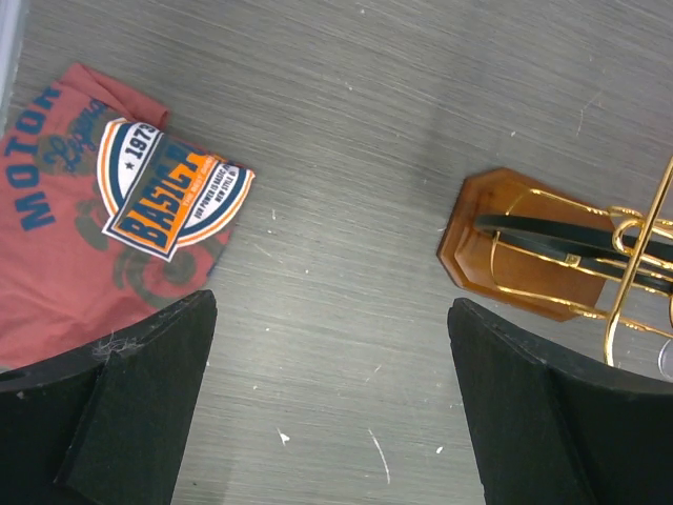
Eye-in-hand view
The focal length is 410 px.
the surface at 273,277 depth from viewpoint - 420 mm
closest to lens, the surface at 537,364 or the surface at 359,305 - the surface at 537,364
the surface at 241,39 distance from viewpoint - 377 mm
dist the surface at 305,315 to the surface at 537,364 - 358 mm
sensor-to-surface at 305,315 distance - 433 mm
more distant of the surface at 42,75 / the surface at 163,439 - the surface at 42,75
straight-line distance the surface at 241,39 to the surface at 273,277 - 227 mm
